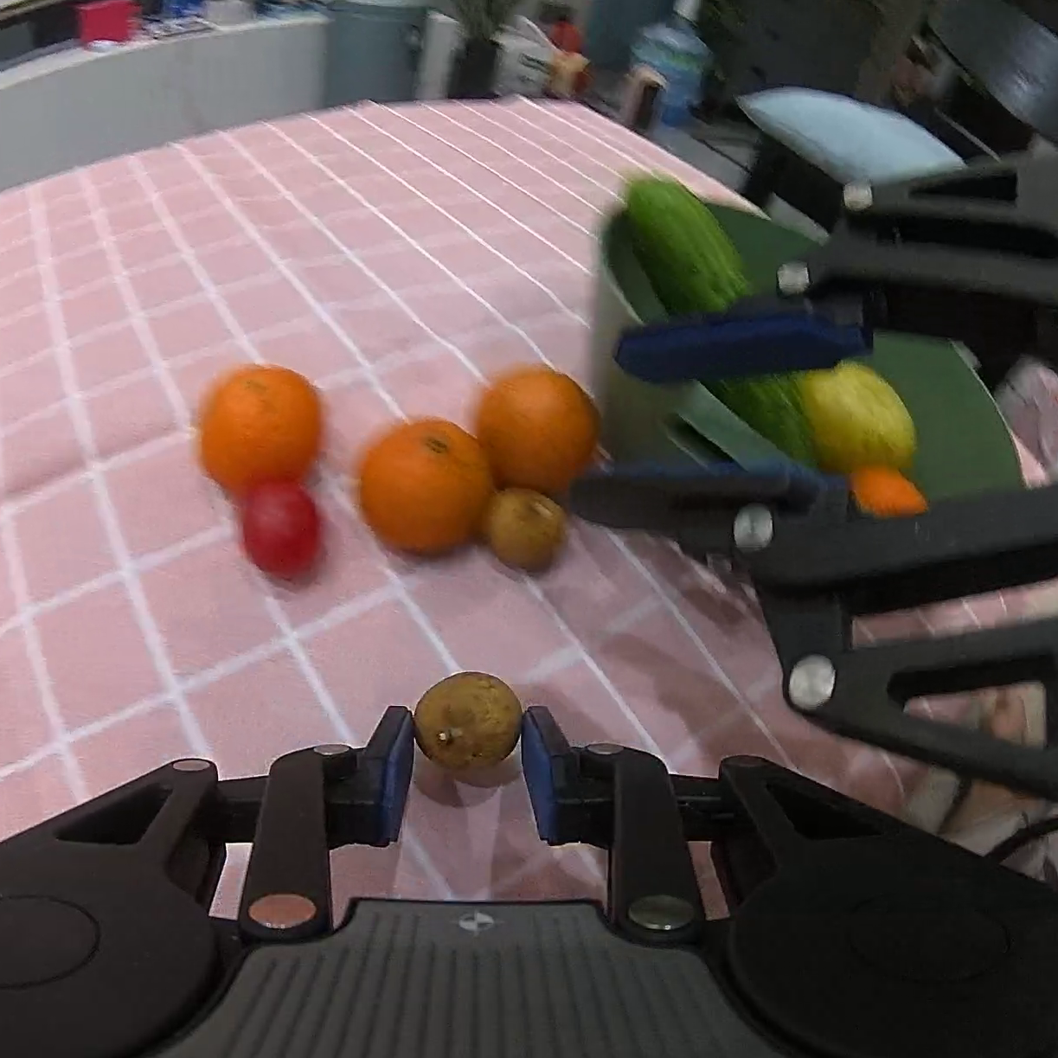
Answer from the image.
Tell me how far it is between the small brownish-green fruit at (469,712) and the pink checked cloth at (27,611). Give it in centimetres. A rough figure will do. 15 centimetres
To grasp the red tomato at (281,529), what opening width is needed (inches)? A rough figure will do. 1 inch
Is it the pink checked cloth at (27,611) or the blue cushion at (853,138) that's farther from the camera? The blue cushion
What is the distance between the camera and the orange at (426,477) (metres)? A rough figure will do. 0.19 metres
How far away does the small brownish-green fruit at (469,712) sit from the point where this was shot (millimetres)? 152 millimetres
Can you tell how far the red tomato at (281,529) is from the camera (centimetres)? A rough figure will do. 18 centimetres
